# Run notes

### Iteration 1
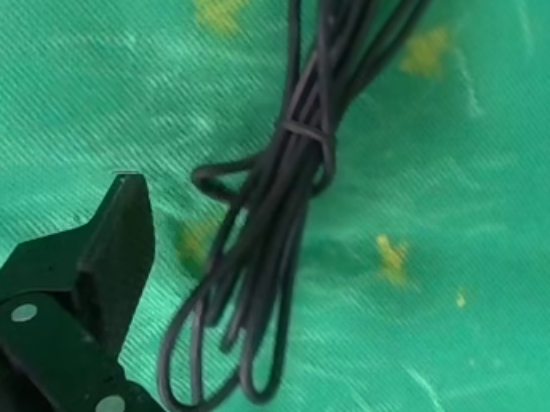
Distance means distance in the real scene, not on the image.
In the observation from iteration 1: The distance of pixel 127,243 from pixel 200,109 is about 49 mm.

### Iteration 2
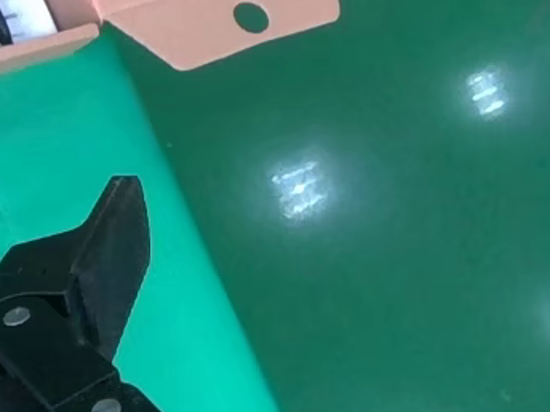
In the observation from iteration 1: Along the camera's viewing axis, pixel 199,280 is 183 mm out.
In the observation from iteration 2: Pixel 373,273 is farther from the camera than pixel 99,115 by 119 mm.
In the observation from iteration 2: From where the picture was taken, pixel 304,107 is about 545 mm away.
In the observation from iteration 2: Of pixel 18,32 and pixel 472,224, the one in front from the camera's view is pixel 18,32.
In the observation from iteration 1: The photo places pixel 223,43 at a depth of 165 mm.
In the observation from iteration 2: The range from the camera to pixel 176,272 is 462 mm.
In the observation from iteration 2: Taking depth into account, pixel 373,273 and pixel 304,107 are 144 mm apart.
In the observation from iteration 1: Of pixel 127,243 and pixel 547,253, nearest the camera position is pixel 127,243.
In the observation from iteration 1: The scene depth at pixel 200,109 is 169 mm.
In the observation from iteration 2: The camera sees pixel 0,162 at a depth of 407 mm.
